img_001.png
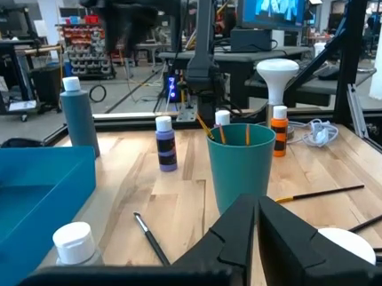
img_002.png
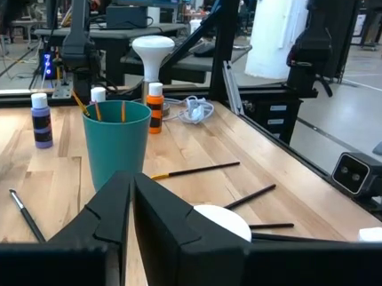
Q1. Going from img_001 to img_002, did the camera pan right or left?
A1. Right

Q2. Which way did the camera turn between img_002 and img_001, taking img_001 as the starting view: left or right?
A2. Right

